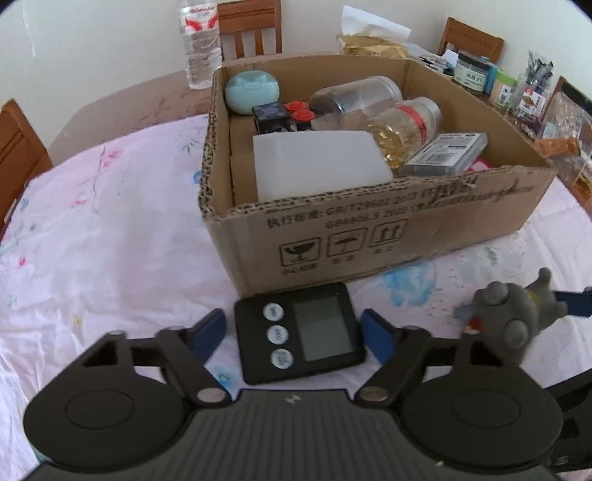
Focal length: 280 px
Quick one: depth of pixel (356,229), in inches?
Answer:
5.1 in
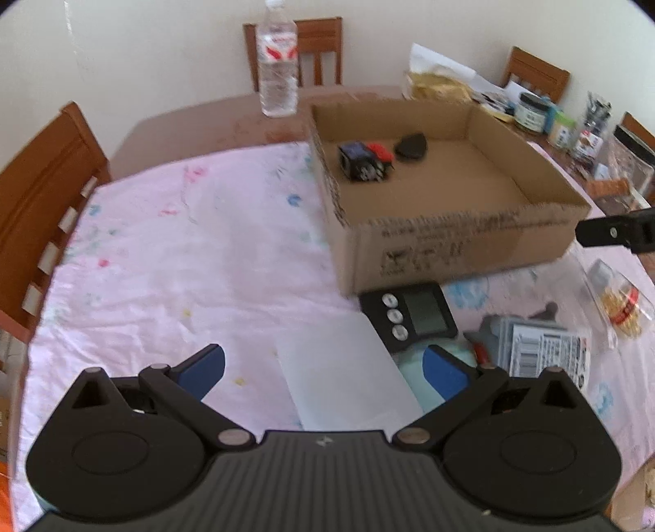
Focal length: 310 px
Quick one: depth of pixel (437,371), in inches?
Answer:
4.7 in
